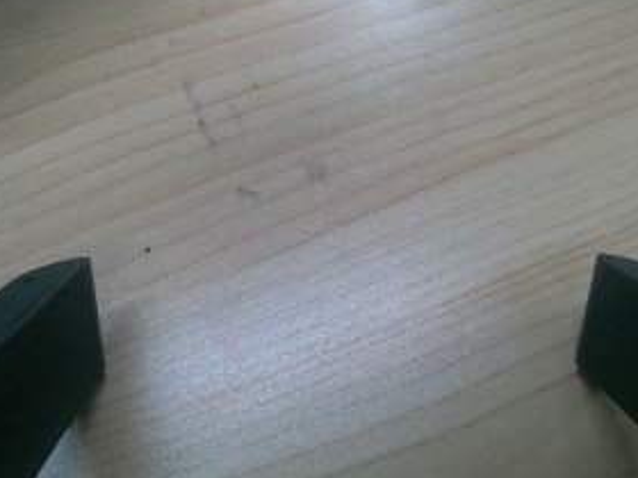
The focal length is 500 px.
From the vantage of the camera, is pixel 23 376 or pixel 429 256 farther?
pixel 429 256

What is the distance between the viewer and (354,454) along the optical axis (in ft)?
0.31

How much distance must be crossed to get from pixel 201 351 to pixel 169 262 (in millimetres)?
22

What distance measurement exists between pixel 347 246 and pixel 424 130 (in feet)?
0.13

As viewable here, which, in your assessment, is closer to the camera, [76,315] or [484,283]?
[76,315]

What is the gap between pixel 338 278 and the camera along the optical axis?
11.1 cm

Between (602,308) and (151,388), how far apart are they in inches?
3.34

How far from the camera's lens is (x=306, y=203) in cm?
11.8

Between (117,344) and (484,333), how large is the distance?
0.256ft

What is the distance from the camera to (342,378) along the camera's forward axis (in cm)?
10.2

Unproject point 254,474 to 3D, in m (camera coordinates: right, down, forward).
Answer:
(-0.013, 0.045, 0.093)

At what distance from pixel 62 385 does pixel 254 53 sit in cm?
10.1

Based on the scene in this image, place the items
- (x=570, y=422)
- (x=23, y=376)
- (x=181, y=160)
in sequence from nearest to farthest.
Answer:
1. (x=23, y=376)
2. (x=570, y=422)
3. (x=181, y=160)

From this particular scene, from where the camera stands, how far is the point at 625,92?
137mm

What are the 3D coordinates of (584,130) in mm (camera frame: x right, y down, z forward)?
(68, -28, 131)

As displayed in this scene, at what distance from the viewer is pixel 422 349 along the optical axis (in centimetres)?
10.5

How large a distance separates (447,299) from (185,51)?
97 millimetres

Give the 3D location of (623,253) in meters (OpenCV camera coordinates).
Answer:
(0.069, 0.003, 0.117)

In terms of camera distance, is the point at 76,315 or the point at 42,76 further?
the point at 42,76

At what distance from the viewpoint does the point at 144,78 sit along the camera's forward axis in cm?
13.3

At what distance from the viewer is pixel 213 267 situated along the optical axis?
11.1cm

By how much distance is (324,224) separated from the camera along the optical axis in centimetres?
11.6

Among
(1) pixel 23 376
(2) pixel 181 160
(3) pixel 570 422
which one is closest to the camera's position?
(1) pixel 23 376
